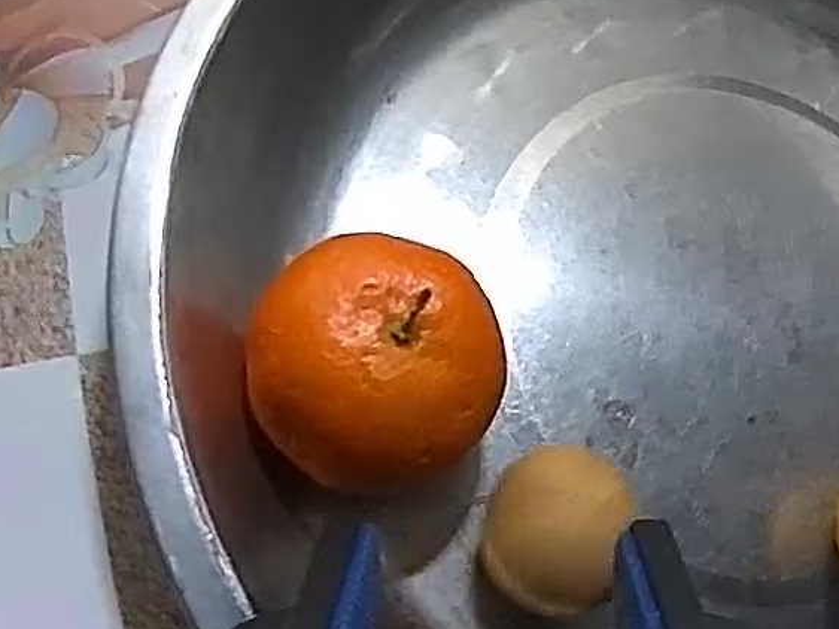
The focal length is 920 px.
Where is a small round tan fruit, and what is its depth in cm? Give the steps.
Pixel: (558, 513)
Opposite edges: (530, 610), (578, 447)
Size in pixels = sqrt((578 - 530)**2 + (610 - 447)**2) = 170 px
Physical size ~ 2.7 cm
Distance from the camera = focal length * physical size / size in pixels = 920 * 2.7 / 170 = 14.6 cm
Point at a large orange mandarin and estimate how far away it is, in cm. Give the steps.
Pixel: (376, 345)
Opposite edges: (256, 418), (488, 302)
Size in pixels = sqrt((488 - 256)**2 + (418 - 302)**2) = 259 px
Physical size ~ 3.8 cm
Distance from the camera = focal length * physical size / size in pixels = 920 * 3.8 / 259 = 13.5 cm
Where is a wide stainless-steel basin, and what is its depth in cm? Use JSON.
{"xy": [781, 176], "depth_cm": 19.2}
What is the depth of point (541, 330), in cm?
16.7
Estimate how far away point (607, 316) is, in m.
0.171
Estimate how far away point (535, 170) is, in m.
0.179
